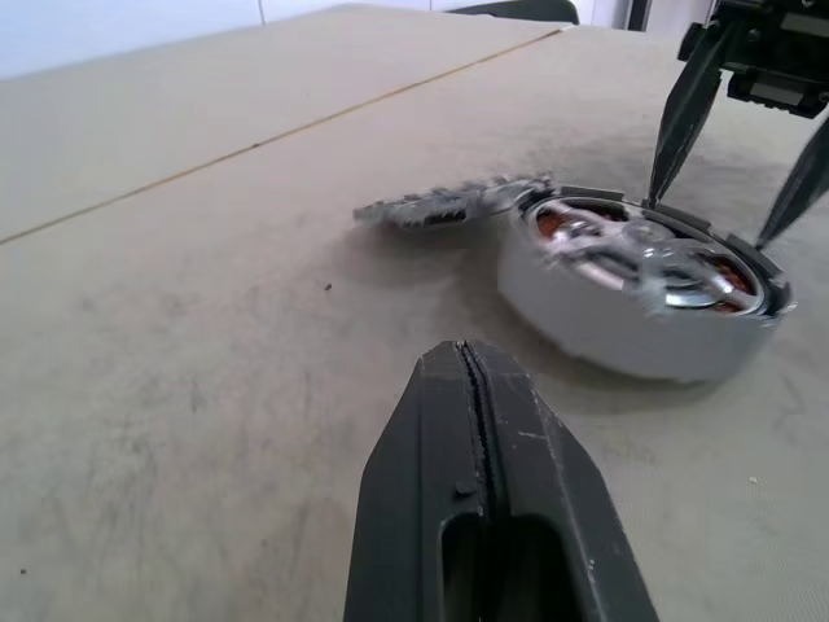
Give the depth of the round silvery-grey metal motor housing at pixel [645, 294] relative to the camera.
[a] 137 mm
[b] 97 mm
[a] 137 mm
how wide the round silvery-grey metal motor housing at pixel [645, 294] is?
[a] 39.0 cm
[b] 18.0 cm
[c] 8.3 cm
[c] 8.3 cm
